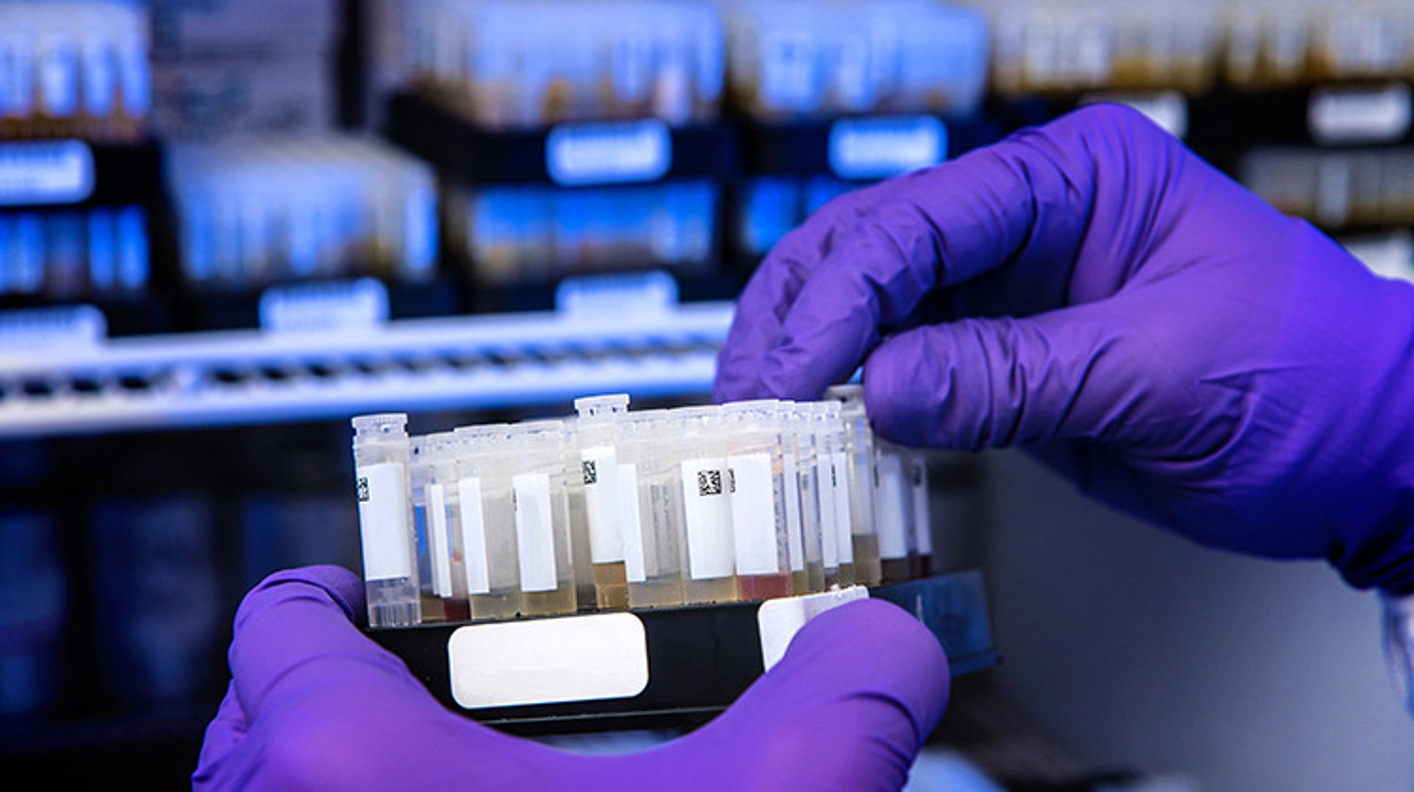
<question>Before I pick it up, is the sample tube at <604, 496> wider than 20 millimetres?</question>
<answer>No</answer>
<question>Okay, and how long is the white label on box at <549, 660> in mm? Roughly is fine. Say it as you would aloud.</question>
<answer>Thirty-five millimetres</answer>
